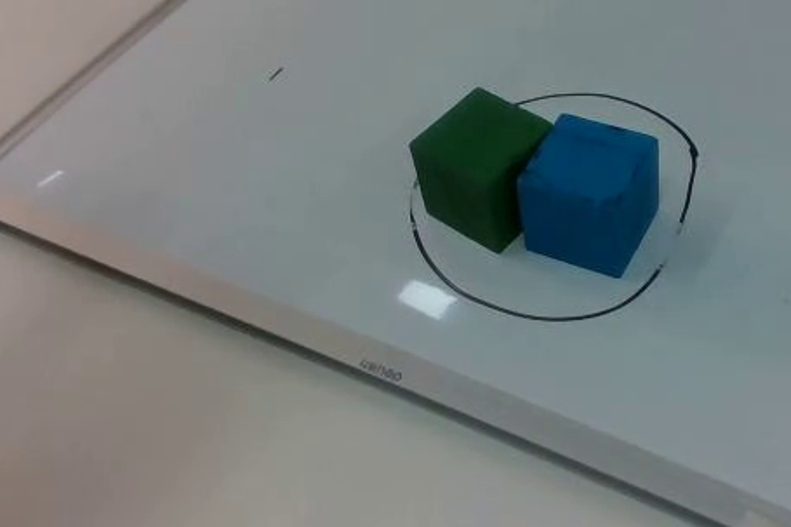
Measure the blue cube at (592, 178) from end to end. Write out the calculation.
True size ≈ 6.8 cm
Opposite edges: (565, 262), (609, 126)
Size in the image = √((609 − 565)² + (262 − 126)²) = 143 px
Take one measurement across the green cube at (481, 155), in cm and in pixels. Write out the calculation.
True size ≈ 6.6 cm
Opposite edges: (447, 223), (507, 104)
Size in the image = √((507 − 447)² + (223 − 104)²) = 133 px
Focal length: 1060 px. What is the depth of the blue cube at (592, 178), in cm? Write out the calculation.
Depth = focal length × true size ÷ size in the image = 1060 × 6.8 ÷ 143 = 50.4 cm
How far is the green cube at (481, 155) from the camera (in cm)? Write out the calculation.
Depth = focal length × true size ÷ size in the image = 1060 × 6.6 ÷ 133 = 52.6 cm
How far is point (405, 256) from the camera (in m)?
0.528
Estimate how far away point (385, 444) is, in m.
0.463
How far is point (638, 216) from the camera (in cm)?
50.3
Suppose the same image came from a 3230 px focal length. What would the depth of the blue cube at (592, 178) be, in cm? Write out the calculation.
Depth = focal length × true size ÷ size in the image = 3230 × 6.8 ÷ 143 = 153.6 cm
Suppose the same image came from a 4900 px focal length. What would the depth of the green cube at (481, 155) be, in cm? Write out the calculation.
Depth = focal length × true size ÷ size in the image = 4900 × 6.6 ÷ 133 = 243.2 cm
